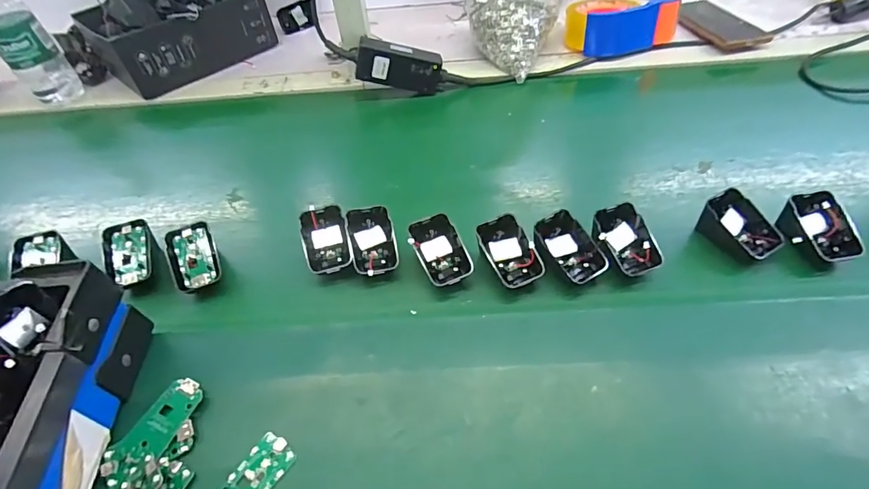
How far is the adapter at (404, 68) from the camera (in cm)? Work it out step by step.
Opposite edges: (357, 56), (442, 76)
Physical size ≈ 12.0 cm
Size in the image = √((442 - 357)² + (76 - 56)²) = 87 px
Focal length ≈ 450 px
Depth = focal length × physical size / size in the image = 450 × 12.0 / 87 = 62.1 cm
